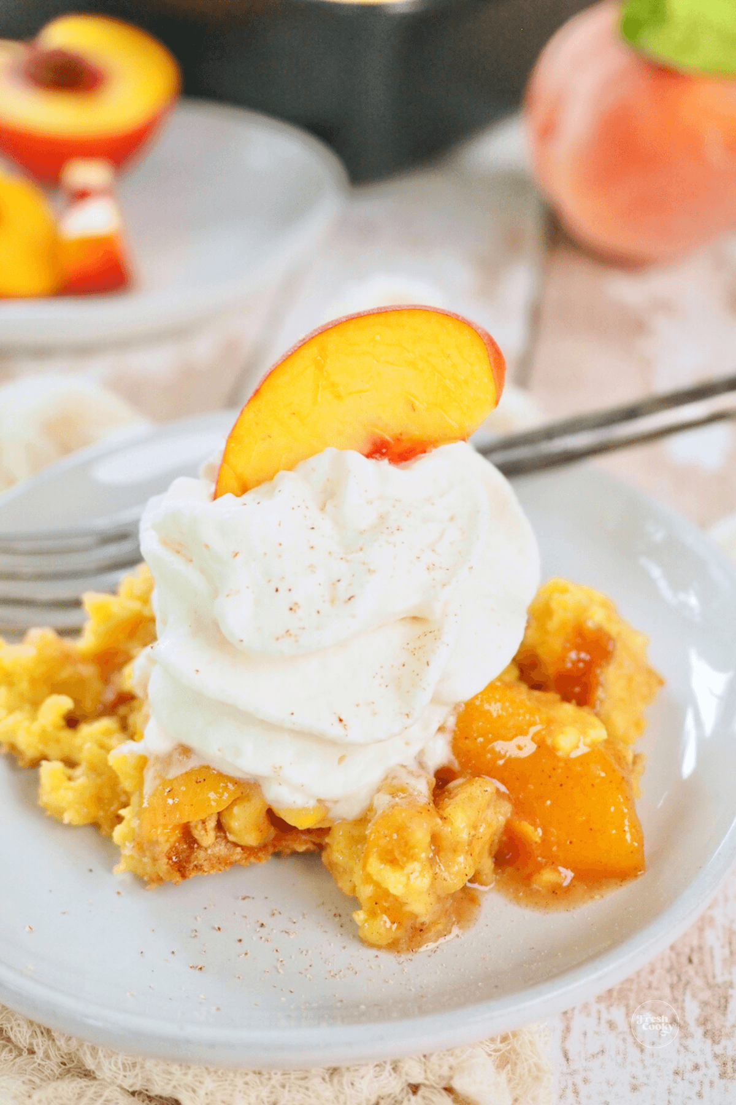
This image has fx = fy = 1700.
- Let's figure out how wide the whipped cream dollop seen at (332, 618) is. [cm] Just the number.
= 8.3
